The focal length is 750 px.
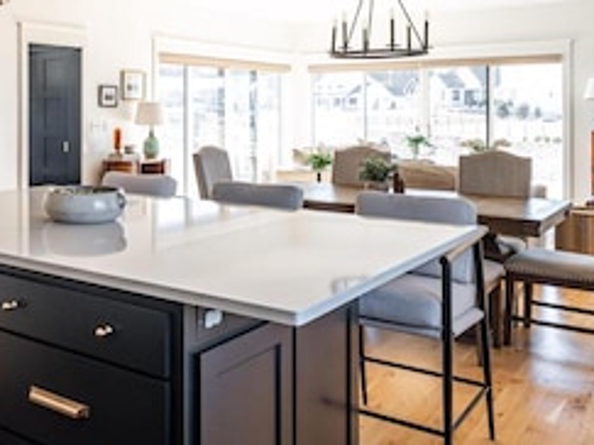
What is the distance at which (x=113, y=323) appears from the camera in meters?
1.76

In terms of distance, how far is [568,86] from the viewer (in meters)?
9.43

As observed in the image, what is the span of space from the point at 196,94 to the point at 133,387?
24.1 feet

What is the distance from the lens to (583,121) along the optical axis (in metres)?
9.46

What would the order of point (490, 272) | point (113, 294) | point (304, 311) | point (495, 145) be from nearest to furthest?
point (304, 311), point (113, 294), point (490, 272), point (495, 145)

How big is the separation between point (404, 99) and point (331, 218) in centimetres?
800

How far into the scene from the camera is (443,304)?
2.59 m

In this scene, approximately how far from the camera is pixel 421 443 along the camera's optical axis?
122 inches

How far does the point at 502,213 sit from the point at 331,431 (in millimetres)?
2058

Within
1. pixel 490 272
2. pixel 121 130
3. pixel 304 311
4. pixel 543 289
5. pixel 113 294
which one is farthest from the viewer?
pixel 121 130

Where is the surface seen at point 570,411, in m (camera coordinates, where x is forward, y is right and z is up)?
(3.54, 1.05, -0.73)

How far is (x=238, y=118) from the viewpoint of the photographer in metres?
9.71

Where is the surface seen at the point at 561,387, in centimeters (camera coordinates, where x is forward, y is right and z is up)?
(383, 110, -69)

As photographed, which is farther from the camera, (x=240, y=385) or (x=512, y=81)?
(x=512, y=81)

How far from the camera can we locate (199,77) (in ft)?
28.9

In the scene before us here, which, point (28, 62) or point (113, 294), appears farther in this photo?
point (28, 62)

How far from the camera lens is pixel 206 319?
1752 mm

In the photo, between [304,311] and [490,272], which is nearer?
[304,311]

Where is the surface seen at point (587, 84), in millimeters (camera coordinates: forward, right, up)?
(9201, 3115, 1603)

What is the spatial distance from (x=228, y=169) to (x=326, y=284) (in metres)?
3.73

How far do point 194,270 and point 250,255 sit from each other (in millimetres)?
233

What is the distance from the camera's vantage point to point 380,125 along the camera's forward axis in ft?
34.9

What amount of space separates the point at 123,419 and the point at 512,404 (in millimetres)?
2193
